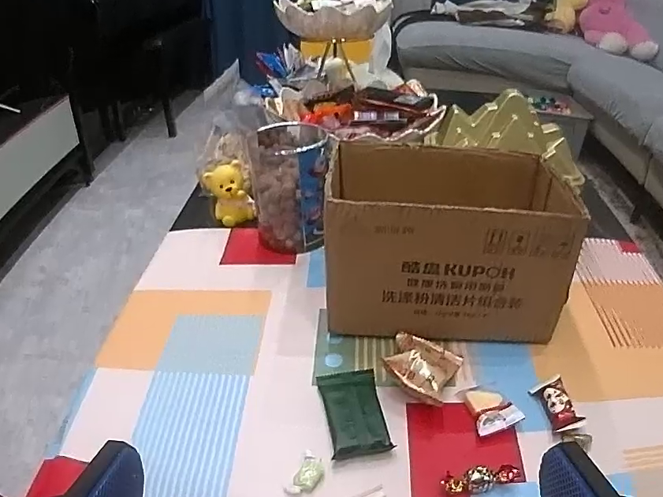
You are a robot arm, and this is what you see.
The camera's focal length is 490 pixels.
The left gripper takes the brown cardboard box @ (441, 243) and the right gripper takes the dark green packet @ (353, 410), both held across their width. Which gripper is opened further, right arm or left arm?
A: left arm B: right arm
A

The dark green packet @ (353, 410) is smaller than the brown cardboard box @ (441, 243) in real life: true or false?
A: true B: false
A

